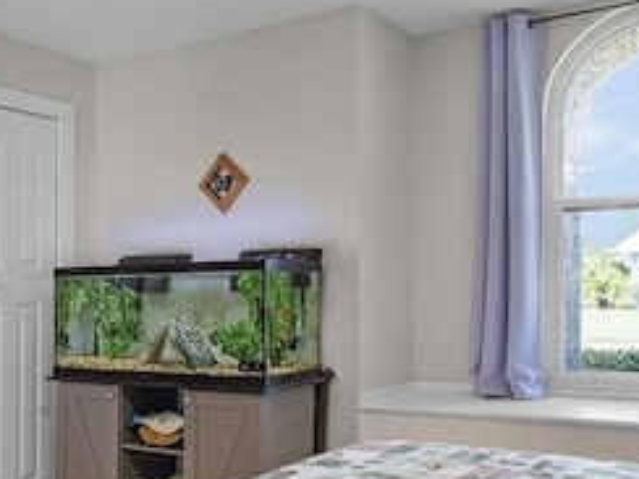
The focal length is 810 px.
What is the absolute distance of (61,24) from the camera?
3954 mm

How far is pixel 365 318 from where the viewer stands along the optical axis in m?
3.77

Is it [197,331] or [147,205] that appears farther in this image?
[147,205]

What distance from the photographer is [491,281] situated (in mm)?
3859

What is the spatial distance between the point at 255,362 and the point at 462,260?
1.29m

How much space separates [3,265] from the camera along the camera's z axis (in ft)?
13.3

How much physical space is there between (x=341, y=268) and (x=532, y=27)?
149 centimetres

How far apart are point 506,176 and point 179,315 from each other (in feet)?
5.48

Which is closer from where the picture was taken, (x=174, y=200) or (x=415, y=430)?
(x=415, y=430)

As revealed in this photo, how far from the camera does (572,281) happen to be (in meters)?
3.96

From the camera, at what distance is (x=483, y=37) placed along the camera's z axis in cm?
408

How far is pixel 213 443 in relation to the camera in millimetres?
3471

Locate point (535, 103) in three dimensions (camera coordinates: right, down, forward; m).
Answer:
(1.03, -0.65, 3.92)

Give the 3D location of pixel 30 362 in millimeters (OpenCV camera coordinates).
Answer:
(-1523, 648, 4210)

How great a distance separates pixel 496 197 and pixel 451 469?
6.62ft

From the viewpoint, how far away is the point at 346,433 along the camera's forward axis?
3.72 meters

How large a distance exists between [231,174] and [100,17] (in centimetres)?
98

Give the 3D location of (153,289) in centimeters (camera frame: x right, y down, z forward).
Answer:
(-77, 23, 369)

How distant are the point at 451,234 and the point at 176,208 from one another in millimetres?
1453

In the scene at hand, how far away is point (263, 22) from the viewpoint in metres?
3.99
